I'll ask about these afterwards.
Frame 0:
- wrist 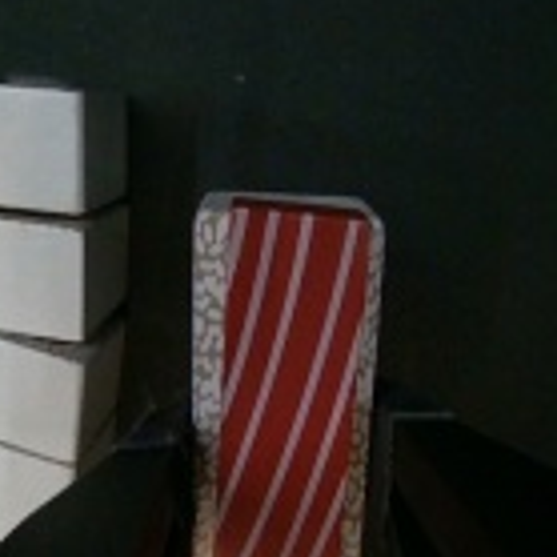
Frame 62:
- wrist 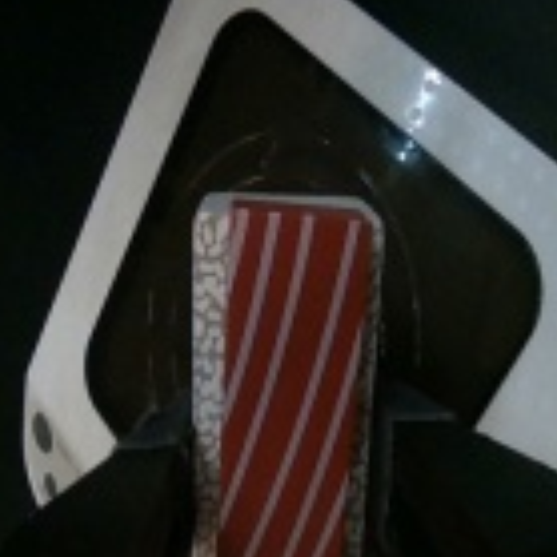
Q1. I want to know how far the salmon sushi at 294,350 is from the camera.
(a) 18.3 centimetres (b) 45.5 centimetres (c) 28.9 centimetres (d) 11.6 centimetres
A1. (d)

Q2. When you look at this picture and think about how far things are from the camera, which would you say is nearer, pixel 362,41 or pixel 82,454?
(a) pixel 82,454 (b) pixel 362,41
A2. (b)

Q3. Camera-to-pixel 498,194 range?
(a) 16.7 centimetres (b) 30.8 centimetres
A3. (a)

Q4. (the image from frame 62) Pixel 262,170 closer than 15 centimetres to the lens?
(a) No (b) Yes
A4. (a)

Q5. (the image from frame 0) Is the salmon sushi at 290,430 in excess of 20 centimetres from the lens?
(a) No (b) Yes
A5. (a)

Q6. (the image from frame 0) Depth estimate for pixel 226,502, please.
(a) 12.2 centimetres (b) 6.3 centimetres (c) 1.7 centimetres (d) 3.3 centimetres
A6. (a)

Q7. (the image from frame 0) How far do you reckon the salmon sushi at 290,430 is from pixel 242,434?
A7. 0.9 centimetres

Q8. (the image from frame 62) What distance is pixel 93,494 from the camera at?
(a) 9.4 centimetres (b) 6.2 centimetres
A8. (a)

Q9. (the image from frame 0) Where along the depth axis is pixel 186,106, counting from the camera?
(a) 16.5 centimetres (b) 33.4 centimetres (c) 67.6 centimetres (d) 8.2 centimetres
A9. (a)

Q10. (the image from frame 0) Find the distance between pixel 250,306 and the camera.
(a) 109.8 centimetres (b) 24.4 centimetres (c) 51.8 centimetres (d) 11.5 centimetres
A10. (d)

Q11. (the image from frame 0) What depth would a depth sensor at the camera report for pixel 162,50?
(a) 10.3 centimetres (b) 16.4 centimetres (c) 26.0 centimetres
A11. (b)

